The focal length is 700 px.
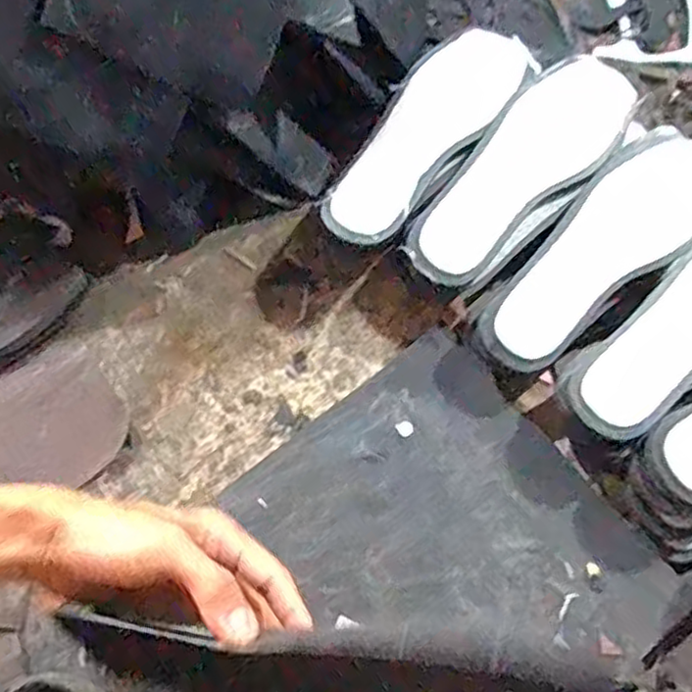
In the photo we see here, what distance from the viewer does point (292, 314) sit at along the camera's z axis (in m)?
0.609

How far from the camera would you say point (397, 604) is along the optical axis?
51.4 cm

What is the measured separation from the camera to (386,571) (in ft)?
1.712

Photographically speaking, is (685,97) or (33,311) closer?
(33,311)

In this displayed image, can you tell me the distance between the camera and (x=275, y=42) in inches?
22.88

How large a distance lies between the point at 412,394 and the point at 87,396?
0.266m

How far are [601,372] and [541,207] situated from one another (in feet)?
0.503

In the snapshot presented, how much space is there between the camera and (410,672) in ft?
1.629

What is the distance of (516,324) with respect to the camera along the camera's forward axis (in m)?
0.561

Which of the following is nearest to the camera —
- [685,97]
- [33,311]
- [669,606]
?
[669,606]

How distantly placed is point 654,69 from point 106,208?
1.838 ft

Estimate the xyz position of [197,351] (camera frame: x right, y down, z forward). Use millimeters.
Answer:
(-126, 5, 594)

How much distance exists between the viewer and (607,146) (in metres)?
0.606

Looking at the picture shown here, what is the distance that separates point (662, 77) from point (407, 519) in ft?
1.690

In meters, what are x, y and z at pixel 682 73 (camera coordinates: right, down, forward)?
(0.341, -0.276, 0.706)

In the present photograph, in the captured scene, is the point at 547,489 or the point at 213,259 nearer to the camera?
the point at 547,489

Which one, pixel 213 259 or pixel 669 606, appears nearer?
pixel 669 606

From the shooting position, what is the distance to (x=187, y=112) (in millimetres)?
606

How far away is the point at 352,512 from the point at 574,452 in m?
0.193

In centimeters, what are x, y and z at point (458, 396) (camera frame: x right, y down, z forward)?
(9.3, 4.2, 57.5)

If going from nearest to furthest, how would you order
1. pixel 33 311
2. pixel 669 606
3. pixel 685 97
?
pixel 669 606, pixel 33 311, pixel 685 97

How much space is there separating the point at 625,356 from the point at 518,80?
26.4cm

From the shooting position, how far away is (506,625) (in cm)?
51.2
